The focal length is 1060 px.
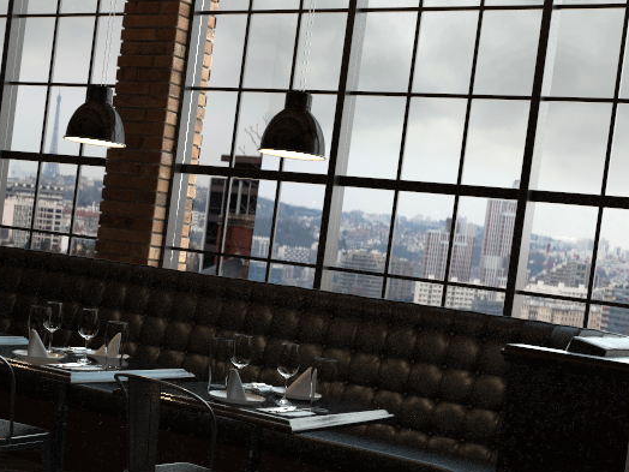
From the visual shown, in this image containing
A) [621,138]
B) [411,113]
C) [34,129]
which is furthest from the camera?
[34,129]

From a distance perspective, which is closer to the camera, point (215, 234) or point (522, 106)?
point (522, 106)

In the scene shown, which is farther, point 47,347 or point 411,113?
point 411,113

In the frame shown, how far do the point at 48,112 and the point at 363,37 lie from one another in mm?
2611

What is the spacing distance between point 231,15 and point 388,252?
1.99m

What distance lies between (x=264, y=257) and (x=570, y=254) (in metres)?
1.98

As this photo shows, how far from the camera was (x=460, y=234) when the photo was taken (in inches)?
240

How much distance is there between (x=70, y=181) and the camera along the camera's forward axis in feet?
25.2

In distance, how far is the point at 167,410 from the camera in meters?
5.62

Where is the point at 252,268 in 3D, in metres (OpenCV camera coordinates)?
(-0.40, 0.21, 6.81)

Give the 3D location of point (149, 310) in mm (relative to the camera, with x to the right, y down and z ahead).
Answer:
(-1002, 453, 6442)

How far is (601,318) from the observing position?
18.5 ft

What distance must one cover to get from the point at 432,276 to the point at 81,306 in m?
2.25

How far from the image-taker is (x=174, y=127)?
712 cm

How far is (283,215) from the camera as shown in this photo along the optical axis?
6726mm

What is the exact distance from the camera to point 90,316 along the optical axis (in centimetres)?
492

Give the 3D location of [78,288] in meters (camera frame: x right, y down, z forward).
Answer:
(-1.50, 0.34, 6.76)

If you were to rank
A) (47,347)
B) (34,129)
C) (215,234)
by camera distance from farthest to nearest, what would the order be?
(34,129), (215,234), (47,347)

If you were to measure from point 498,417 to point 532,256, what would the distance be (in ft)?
3.50

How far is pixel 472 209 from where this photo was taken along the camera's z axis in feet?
19.9

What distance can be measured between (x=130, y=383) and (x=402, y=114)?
300cm

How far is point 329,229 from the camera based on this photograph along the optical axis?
6476mm

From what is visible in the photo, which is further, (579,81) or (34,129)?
(34,129)
